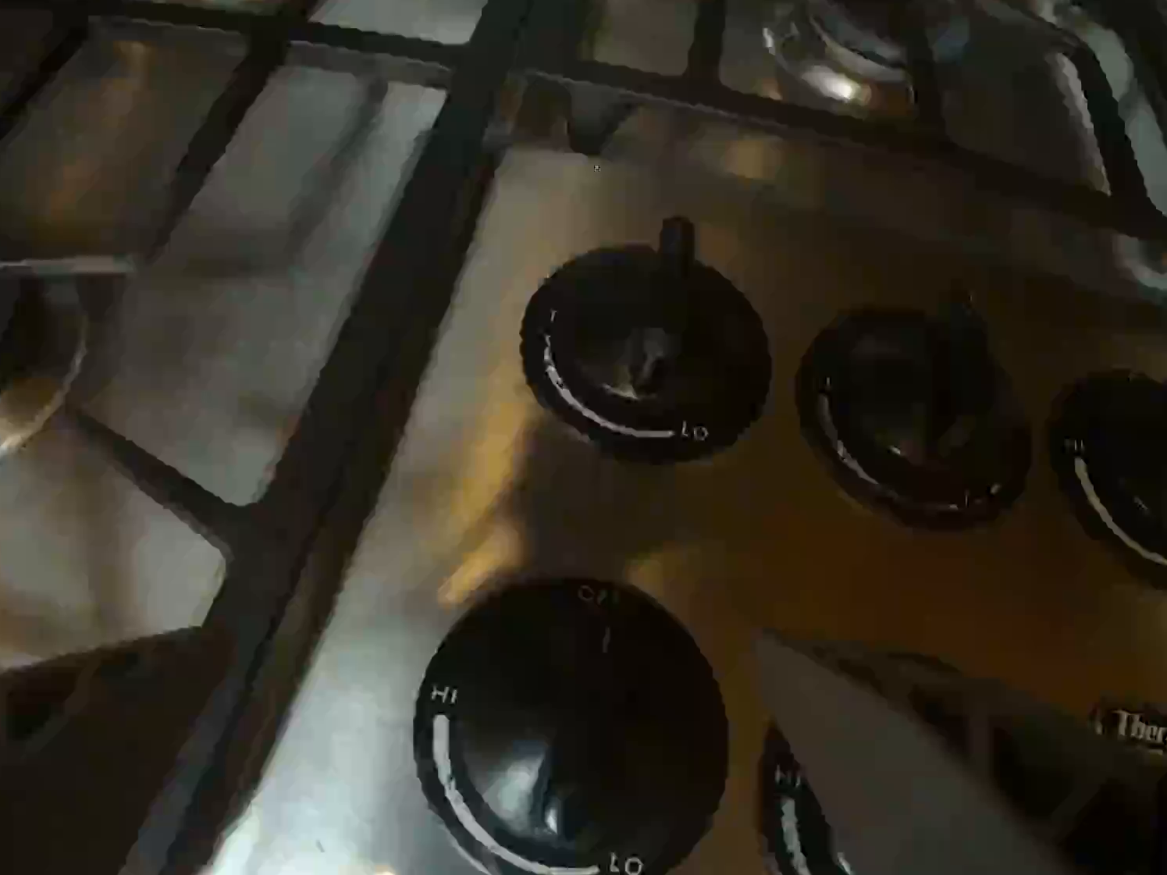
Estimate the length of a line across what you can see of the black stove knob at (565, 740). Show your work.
Real size: about 6.8 cm
Edge pixels: (414, 740), (727, 740)
Apparent size = 727 - 414 = 313 px
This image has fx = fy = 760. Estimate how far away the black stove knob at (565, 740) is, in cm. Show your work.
Distance from the camera = focal length * real size / apparent size = 760 * 6.8 / 313 = 16.5 cm
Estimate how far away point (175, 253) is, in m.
0.247
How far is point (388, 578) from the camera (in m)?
0.180
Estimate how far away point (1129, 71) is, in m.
0.278
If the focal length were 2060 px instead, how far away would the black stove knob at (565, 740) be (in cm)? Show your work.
Distance from the camera = focal length * real size / apparent size = 2060 * 6.8 / 313 = 44.8 cm
